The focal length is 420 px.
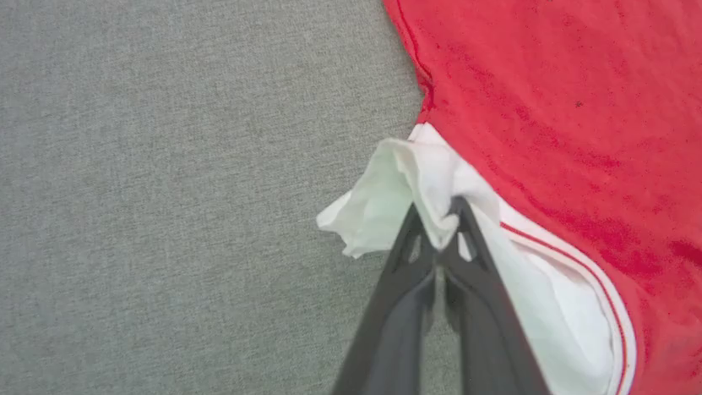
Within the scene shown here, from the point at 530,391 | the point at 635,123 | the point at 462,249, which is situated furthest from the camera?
the point at 635,123

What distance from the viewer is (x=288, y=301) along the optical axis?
194 millimetres

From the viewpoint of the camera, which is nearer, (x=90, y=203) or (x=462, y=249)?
(x=462, y=249)

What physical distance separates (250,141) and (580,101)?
168 millimetres

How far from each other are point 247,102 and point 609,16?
7.94 inches

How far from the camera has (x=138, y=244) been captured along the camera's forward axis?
0.208m

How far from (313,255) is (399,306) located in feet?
0.408

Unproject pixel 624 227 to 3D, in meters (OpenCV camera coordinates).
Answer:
(0.125, 0.014, 0.171)

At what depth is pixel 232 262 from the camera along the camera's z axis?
201mm

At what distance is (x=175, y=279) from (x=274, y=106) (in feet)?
0.305

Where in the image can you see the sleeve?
[391, 187]

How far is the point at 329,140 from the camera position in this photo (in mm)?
207

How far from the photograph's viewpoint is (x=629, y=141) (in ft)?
0.601

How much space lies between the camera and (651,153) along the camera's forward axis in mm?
180

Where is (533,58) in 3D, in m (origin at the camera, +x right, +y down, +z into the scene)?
(0.096, -0.074, 0.202)

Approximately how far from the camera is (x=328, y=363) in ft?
0.618

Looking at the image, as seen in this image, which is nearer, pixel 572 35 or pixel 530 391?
pixel 530 391

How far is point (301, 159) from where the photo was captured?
0.207 meters
